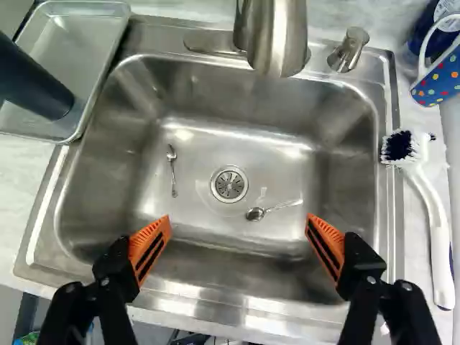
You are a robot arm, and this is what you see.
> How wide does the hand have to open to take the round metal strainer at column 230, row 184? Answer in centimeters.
11.1 centimeters.
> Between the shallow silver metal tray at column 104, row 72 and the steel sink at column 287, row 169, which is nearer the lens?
The shallow silver metal tray.
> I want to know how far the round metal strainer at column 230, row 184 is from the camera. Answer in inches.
20.3 inches.
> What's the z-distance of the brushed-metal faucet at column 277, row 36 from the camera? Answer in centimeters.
13.2 centimeters.
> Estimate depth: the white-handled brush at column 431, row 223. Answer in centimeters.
26.7 centimeters.
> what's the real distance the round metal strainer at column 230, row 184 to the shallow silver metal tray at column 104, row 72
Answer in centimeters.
37.3 centimeters.
